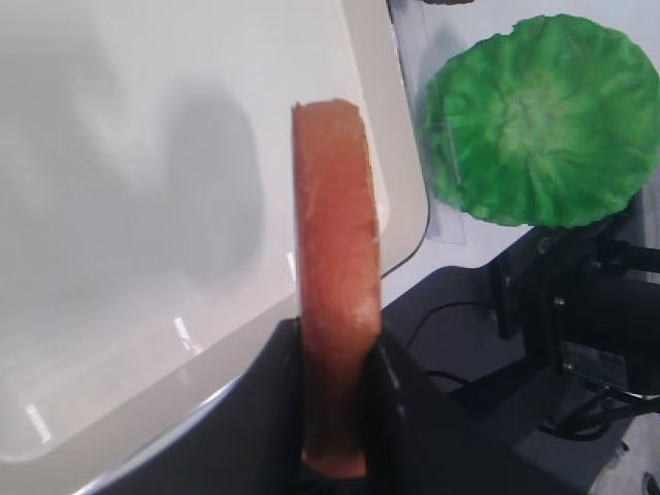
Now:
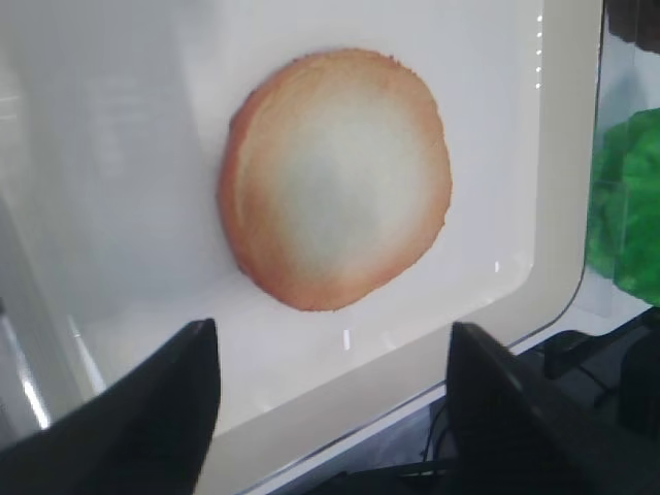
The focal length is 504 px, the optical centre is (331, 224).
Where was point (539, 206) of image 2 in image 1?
[381, 156]
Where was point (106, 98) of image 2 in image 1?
out of view
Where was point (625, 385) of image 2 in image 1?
[523, 310]
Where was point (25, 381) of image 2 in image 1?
out of view
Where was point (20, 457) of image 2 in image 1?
on the gripper
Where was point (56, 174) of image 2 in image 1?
out of view
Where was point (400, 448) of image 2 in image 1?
hidden
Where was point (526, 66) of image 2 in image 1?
[333, 33]
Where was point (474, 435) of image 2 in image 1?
on the gripper
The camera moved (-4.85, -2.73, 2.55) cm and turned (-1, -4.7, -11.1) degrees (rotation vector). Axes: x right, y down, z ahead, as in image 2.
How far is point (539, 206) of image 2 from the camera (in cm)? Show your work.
In image 1: (381, 156)
Lens distortion: small
Without the rotation = (381, 156) rotated by (1, 4.7, 11.1) degrees = (436, 161)
Disparity in x = 436 - 539 = -103 px
Pixels from centre = 436 - 331 = 105 px
Depth = (focal length · move right - pixels from centre · move ahead) / disparity = (504 · (-4.85) - 105 · 2.55) / (-103) = (-2444.4 - 267.75) / (-103) = -2712.15 / (-103) = 26.3 cm
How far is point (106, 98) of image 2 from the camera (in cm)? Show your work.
In image 1: out of view, so can't triangulate
Depth ≈ 14.9 cm
